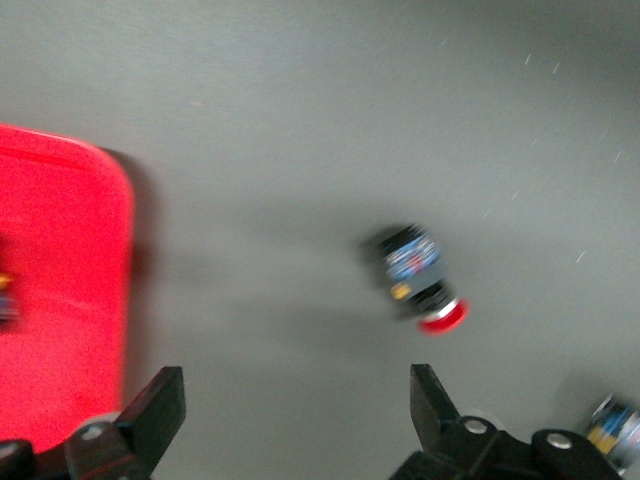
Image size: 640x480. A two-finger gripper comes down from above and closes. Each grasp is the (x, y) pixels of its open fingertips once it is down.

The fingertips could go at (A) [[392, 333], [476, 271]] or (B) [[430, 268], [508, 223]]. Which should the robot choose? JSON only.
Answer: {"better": "A", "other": "finger_hits_object"}

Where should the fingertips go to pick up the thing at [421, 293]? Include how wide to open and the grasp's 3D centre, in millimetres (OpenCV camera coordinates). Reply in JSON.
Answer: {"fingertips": [[385, 302], [450, 262]], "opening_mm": 58, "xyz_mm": [72, 29, 295]}

